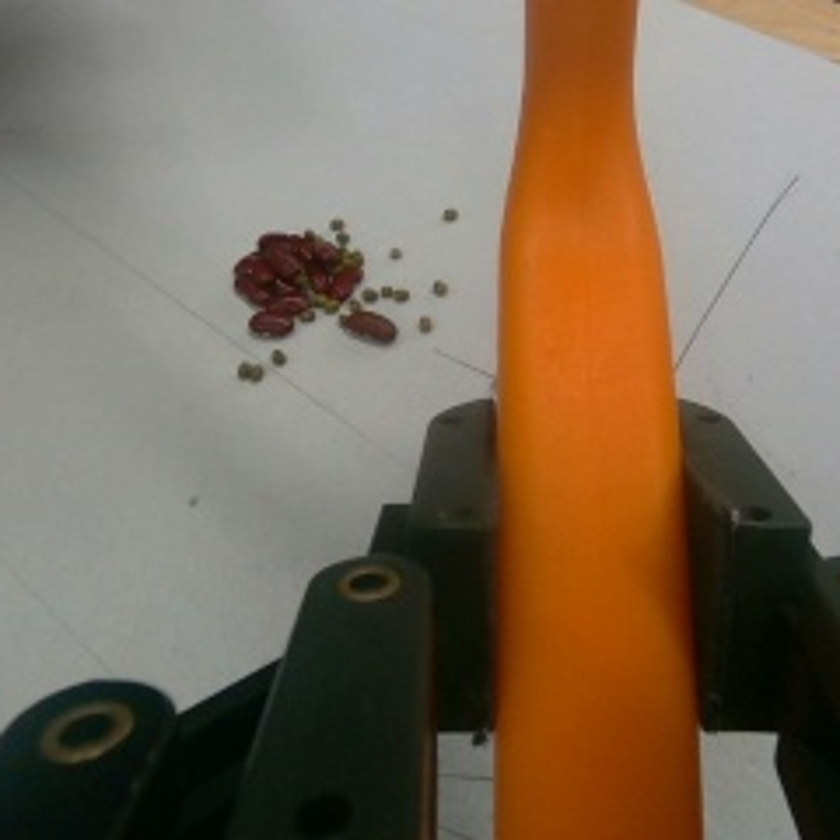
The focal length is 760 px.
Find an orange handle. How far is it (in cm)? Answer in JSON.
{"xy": [596, 708], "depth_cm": 7.8}
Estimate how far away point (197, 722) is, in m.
0.064
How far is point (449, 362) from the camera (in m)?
0.251
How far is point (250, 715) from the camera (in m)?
0.067
